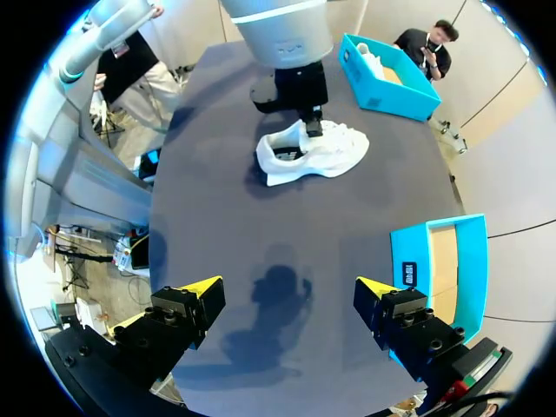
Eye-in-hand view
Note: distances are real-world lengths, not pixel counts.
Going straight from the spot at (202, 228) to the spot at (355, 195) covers 15.1 in.
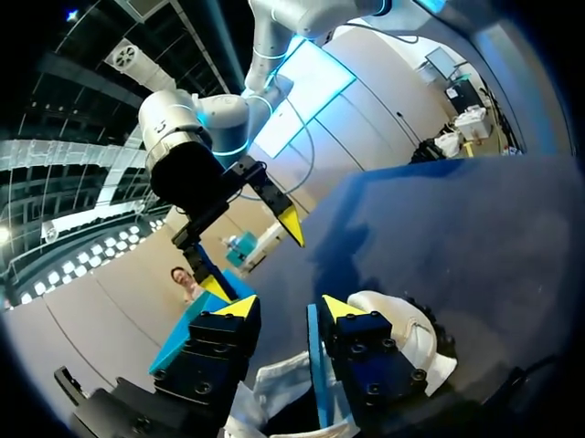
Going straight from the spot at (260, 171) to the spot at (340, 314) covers 6.1 in.
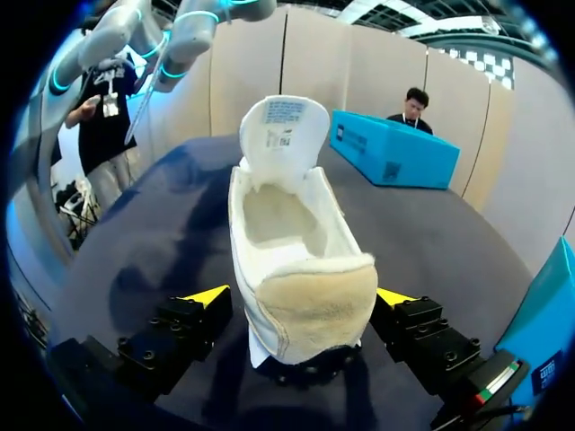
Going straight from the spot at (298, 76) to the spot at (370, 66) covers 29.1 in.
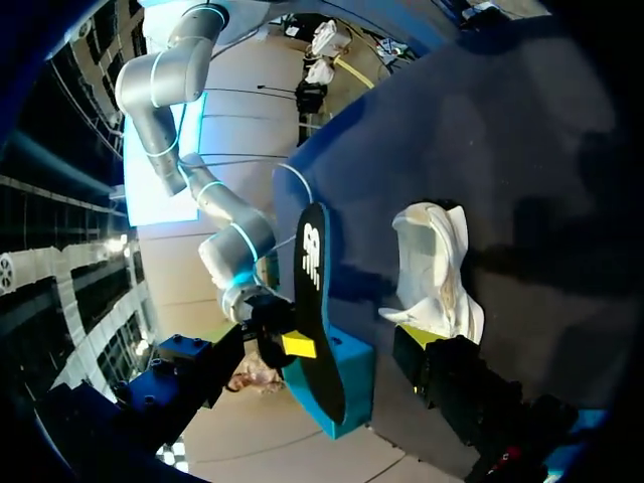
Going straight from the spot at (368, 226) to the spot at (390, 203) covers 3.4 in.
